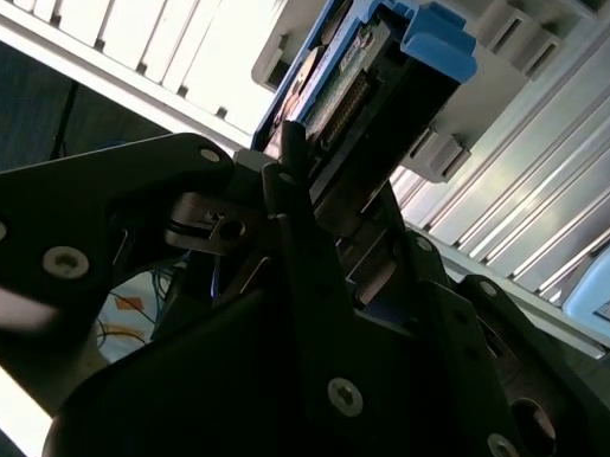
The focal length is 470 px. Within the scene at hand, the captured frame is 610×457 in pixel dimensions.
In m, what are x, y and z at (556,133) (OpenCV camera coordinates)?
(0.229, -0.087, 0.425)

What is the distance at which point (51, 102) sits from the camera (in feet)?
4.138

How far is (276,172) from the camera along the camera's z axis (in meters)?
0.117

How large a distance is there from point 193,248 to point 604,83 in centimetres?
42.4

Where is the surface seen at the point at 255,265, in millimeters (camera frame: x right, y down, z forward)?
(-11, 8, 103)

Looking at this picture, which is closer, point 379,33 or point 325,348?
point 325,348

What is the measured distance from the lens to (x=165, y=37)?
0.389 meters

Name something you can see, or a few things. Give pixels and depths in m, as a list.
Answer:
- disk (360, 66): 0.131 m

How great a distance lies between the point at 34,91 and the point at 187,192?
139.9 centimetres

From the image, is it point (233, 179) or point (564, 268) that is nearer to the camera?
point (233, 179)

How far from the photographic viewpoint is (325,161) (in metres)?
0.131

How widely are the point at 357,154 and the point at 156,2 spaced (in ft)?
1.075

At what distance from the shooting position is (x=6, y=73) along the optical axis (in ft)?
4.007

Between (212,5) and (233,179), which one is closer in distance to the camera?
(233,179)

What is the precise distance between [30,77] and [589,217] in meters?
1.335

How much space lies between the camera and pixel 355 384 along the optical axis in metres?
0.072

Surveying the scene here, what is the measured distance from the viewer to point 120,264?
3.82 inches

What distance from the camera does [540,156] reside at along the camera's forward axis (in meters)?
0.438
